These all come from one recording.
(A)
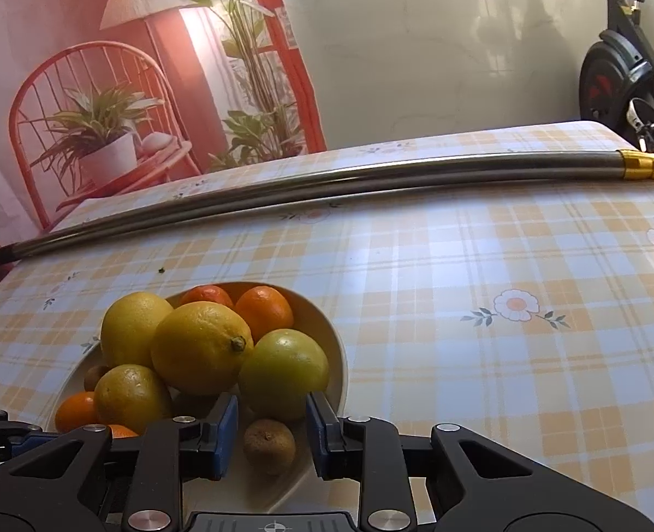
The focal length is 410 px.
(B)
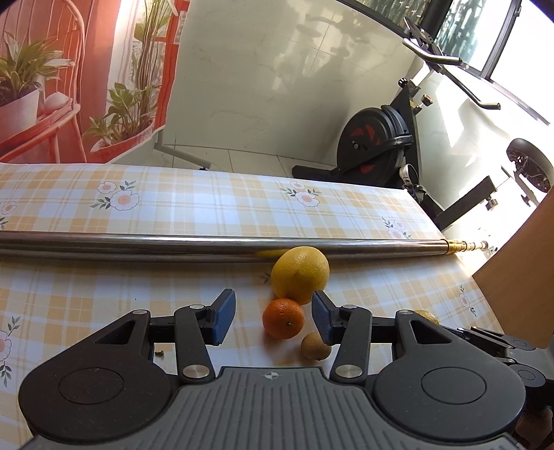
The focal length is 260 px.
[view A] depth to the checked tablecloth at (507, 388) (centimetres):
19.8
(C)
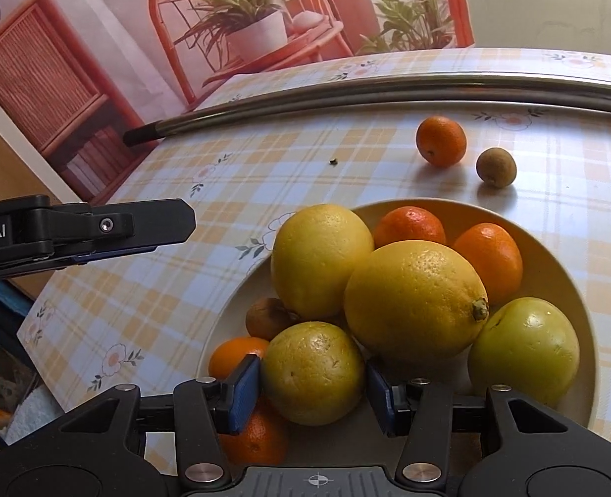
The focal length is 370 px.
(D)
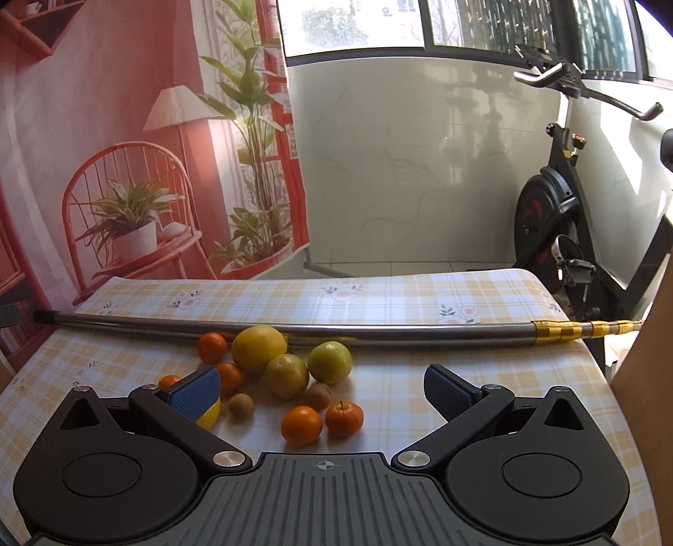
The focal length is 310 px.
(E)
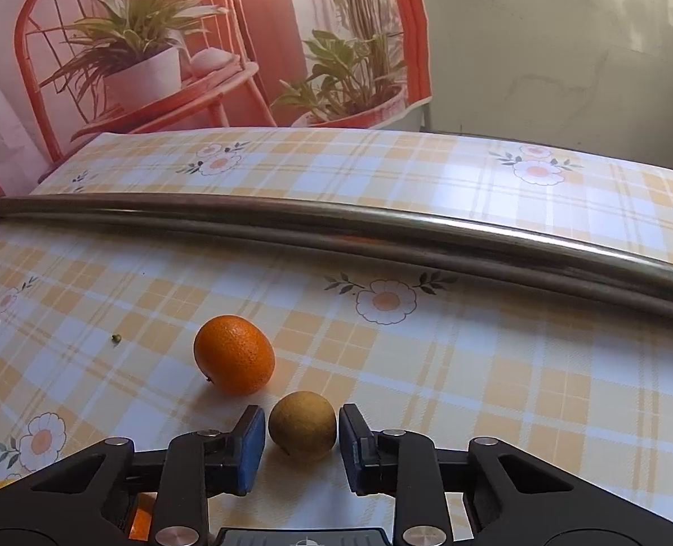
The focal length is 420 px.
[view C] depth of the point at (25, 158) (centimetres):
88.6
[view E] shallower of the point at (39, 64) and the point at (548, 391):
point at (548, 391)
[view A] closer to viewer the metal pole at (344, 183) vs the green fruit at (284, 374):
green fruit
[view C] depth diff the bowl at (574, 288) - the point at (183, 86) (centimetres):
-58.0
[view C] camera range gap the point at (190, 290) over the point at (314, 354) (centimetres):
15.9
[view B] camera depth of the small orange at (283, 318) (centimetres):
21.4
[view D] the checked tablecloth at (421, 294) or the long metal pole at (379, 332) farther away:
checked tablecloth
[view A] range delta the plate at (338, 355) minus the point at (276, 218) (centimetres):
-20.4
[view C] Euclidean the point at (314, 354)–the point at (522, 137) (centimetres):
24.2
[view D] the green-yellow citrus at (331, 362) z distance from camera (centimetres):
31.4
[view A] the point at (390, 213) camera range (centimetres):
37.0
